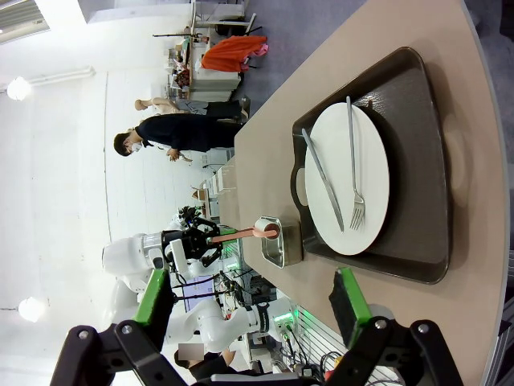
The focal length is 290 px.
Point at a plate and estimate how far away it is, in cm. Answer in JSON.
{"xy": [331, 133], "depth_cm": 50.5}
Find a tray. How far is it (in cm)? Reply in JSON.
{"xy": [391, 92], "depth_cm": 36.7}
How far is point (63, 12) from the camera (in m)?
2.581
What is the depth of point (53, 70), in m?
3.311
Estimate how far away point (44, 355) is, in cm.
327.0
